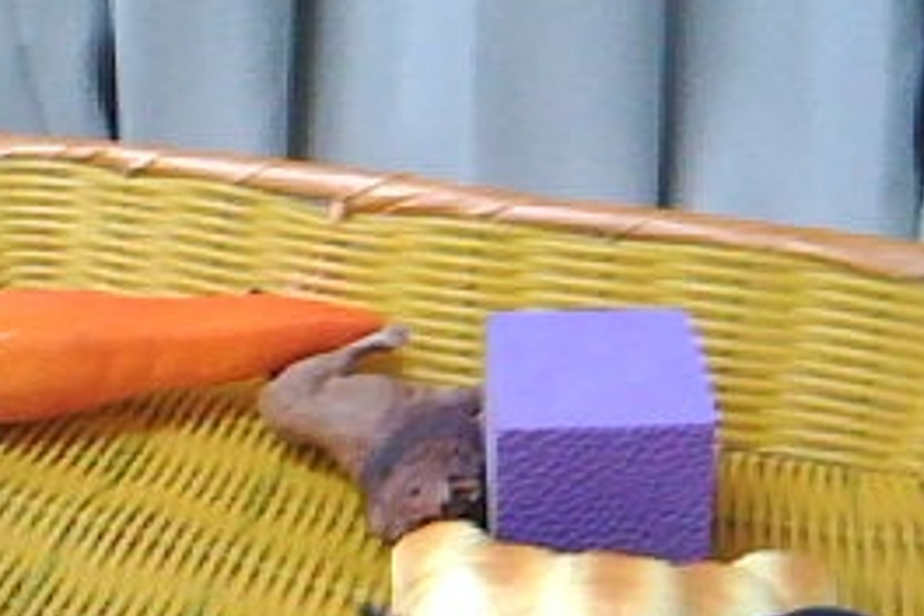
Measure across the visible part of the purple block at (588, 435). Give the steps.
Physical size: about 5.9 cm
Edge pixels: (488, 435), (715, 435)
Apparent size = 715 - 488 = 227 px
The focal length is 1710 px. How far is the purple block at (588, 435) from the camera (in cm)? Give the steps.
Depth = focal length * physical size / apparent size = 1710 * 5.9 / 227 = 44.4 cm
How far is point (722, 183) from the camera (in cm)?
72.2
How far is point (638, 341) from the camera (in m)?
0.479
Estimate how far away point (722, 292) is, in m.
0.540
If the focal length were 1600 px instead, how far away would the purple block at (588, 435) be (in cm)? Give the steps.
Depth = focal length * physical size / apparent size = 1600 * 5.9 / 227 = 41.6 cm
